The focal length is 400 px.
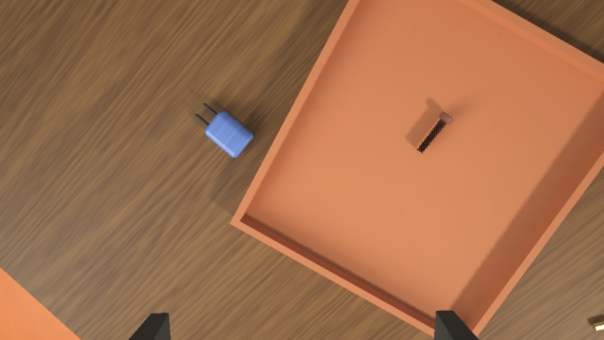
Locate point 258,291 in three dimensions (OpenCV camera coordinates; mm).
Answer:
(-45, 124, 404)

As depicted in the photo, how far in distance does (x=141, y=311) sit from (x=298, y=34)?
326 millimetres

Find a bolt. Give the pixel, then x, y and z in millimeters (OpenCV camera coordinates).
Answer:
(435, 130), at (117, -34, 347)

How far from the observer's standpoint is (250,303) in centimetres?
40.8

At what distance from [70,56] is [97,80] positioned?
0.112 ft

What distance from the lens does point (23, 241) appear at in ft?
1.38

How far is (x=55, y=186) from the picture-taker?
40.4 cm

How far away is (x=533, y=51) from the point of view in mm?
337

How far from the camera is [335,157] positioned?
14.53 inches

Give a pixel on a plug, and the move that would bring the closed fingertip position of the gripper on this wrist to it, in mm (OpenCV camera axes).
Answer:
[226, 132], offset (-69, -91, 227)

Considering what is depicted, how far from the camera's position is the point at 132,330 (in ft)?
1.40

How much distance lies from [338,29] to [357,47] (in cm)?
2.6

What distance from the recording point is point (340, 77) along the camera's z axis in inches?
14.01

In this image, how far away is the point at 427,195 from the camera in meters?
0.37

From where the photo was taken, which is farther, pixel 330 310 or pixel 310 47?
pixel 330 310

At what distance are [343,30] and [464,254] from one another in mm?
235

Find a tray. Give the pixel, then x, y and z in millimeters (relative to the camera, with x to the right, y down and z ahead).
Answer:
(449,195), at (136, 23, 366)

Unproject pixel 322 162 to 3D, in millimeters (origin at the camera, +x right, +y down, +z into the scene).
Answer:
(19, -7, 371)

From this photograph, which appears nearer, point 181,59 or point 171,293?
point 181,59
